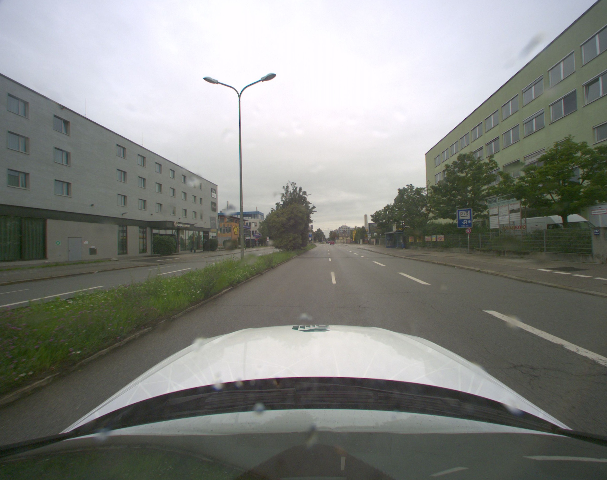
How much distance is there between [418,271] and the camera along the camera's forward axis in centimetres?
1140

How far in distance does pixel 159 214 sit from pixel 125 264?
1839 centimetres

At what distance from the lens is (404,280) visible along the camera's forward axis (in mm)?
8845

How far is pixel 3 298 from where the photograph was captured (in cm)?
777

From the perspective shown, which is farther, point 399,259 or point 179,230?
point 179,230

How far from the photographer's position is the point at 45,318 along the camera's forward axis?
2862 millimetres

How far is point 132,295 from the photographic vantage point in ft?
13.7

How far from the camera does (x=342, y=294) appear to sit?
20.9 ft

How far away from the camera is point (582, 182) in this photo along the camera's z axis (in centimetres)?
1220

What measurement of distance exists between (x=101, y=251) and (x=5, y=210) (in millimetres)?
8537

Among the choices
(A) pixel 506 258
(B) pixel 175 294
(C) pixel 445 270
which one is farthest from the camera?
(A) pixel 506 258

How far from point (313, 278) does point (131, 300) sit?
6.17m

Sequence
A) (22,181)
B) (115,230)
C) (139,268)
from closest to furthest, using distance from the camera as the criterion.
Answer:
(139,268) → (22,181) → (115,230)

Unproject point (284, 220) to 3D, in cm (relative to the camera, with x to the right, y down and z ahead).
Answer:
(-254, -197, 2511)

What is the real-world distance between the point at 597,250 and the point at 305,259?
16483 millimetres

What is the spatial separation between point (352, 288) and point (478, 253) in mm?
16189

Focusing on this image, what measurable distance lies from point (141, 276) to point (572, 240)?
22.7 m

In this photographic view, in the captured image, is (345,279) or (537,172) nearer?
(345,279)

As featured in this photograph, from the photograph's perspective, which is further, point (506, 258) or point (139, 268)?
point (139, 268)

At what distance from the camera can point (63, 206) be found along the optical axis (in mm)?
22600

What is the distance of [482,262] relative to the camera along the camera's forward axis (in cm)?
1343

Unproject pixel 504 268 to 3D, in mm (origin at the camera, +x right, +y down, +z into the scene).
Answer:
(9474, 1444, 10944)

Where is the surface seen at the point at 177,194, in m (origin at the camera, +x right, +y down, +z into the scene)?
(-23.00, -7.68, 40.25)
